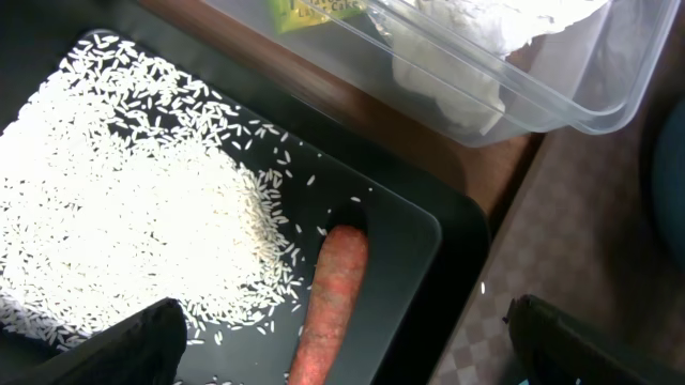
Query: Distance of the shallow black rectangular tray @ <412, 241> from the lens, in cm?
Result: Close to 22.2 cm.
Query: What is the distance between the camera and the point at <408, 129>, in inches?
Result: Close to 9.1 in.
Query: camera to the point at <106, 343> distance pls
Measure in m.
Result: Roughly 0.068 m from the viewpoint.
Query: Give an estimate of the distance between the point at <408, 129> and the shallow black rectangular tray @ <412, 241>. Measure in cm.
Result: About 7.3 cm, straight-line.
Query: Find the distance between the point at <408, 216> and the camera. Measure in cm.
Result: It's roughly 22.3 cm from the lens.
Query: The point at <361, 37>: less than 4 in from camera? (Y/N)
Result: N
